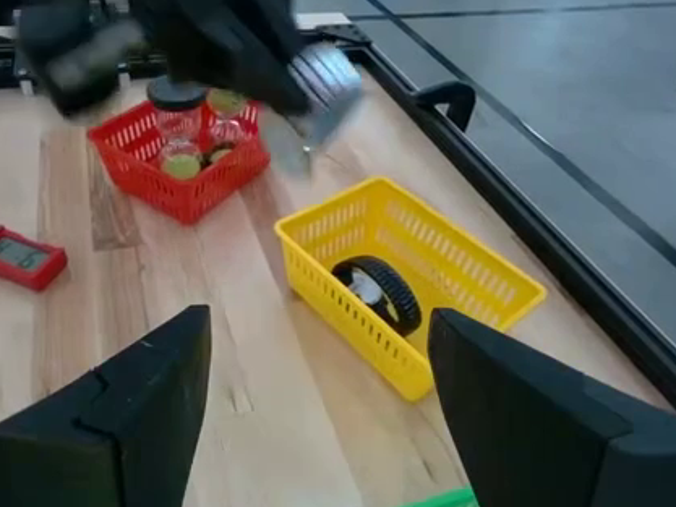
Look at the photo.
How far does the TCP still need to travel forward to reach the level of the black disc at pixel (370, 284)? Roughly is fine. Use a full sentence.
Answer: Counting only the direction the gripper points, the black disc at pixel (370, 284) is ahead of the jaw tips by 0.23 m.
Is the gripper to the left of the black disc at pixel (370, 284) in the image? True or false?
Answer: True.
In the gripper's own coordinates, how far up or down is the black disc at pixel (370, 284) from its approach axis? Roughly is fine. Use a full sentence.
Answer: In the gripper's own frame, the vertical correction needed to align with the black disc at pixel (370, 284) is 0.10 m down.
